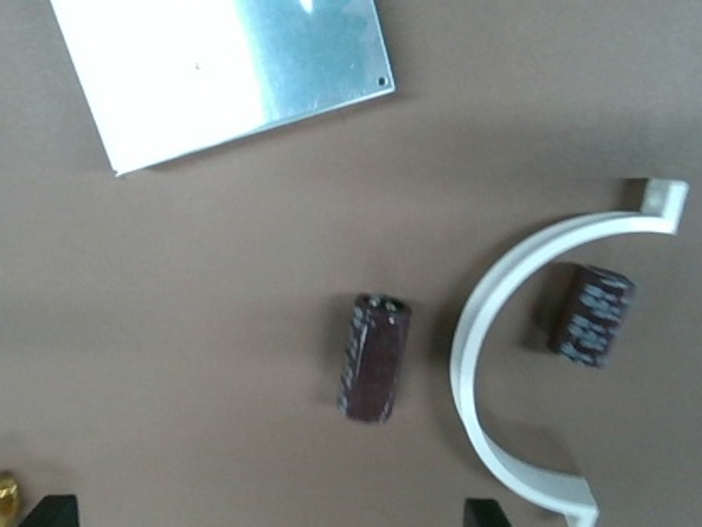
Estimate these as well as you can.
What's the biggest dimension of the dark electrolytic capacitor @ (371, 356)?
Approximately 6 cm.
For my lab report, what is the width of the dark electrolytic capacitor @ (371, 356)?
Approximately 3 cm.
